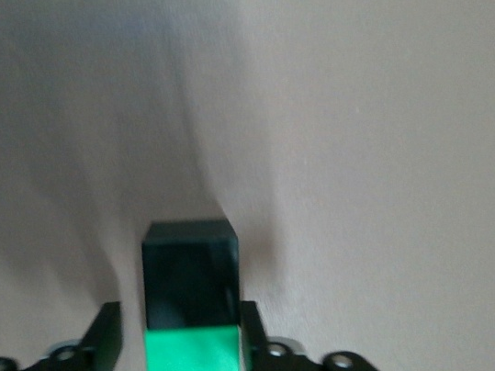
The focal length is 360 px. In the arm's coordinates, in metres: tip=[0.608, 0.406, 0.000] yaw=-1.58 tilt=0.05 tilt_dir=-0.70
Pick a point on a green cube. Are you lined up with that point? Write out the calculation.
Green cube: at (191, 366)
Going straight down, the gripper lands at: (180, 318)
Gap right in the image ≈ 0.005 m
Gap up in the image ≈ -0.002 m
Image right, in the arm's axes = (cos(yaw), sin(yaw)) = (cos(-1.58), sin(-1.58)) = (-0.009, -1.000)
Image up, in the arm's axes = (-sin(yaw), cos(yaw)) = (1.000, -0.009)
Move = gap right × image right + gap up × image up = 0.005 × (-0.009, -1.000) + (-0.002) × (1.000, -0.009) = (-0.002, -0.005) m
New position = tip + move = (0.608, 0.406) + (-0.002, -0.005) = (0.606, 0.401) m
Length of the move = √((-0.002)² + (-0.005)²) = 0.005 m
Lined up (within 0.02 m)? 0.005 < 0.02, so yes
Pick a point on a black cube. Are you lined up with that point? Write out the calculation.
Black cube: at (189, 275)
Going straight down, the gripper lands at: (180, 318)
Gap right in the image ≈ 0.005 m
Gap up in the image ≈ 0.032 m
Image right, in the arm's axes = (cos(yaw), sin(yaw)) = (cos(-1.58), sin(-1.58)) = (-0.009, -1.000)
Image up, in the arm's axes = (-sin(yaw), cos(yaw)) = (1.000, -0.009)
Move = gap right × image right + gap up × image up = 0.005 × (-0.009, -1.000) + 0.032 × (1.000, -0.009) = (0.032, -0.005) m
New position = tip + move = (0.608, 0.406) + (0.032, -0.005) = (0.640, 0.401) m
Length of the move = √(0.032² + (-0.005)²) = 0.032 m
Lined up (within 0.02 m)? 0.032 ≥ 0.02, so no
